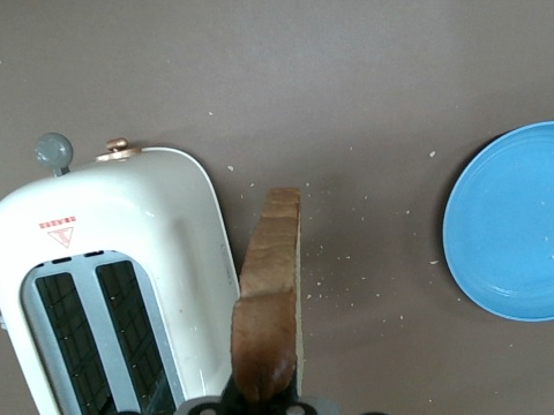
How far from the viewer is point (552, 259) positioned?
1.452ft

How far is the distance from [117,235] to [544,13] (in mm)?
414

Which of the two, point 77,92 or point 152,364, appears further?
point 77,92

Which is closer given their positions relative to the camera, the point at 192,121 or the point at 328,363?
the point at 192,121

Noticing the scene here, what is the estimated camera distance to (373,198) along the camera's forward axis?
0.439 m

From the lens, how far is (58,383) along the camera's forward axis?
1.018 feet

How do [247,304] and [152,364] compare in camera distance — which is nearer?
[247,304]

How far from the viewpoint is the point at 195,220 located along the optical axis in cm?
34.1

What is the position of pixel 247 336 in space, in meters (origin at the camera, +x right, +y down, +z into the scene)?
(-0.009, 0.037, 0.130)

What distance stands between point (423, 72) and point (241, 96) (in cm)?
17.1

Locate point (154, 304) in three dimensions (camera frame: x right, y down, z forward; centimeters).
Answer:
(-8.0, 6.3, 29.3)

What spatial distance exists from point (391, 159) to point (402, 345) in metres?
0.199

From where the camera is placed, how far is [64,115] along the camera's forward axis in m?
0.428

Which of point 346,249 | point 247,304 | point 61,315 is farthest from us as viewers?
point 346,249

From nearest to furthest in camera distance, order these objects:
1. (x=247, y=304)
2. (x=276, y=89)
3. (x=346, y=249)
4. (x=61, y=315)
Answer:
(x=247, y=304) → (x=61, y=315) → (x=276, y=89) → (x=346, y=249)

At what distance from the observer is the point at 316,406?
132 mm

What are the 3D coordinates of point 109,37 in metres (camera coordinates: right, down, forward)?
(-0.154, -0.156, 0.413)

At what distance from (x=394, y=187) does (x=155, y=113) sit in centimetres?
24.0

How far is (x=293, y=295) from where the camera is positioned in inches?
5.71

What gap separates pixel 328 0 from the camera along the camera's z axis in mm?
402

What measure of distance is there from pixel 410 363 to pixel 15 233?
394mm

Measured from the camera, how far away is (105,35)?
41.3 cm

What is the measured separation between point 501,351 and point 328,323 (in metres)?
0.191
